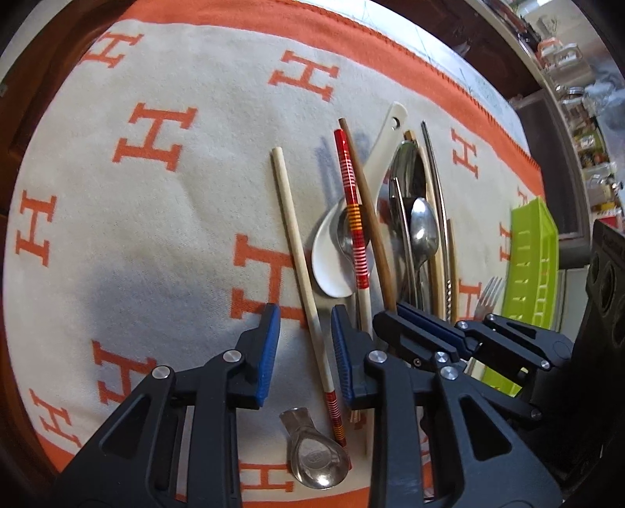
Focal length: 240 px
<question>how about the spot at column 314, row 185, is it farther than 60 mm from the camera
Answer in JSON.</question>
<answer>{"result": true}</answer>
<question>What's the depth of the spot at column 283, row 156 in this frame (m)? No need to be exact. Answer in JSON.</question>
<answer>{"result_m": 0.13}</answer>
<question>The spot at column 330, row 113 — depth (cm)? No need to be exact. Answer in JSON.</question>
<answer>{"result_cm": 15}</answer>
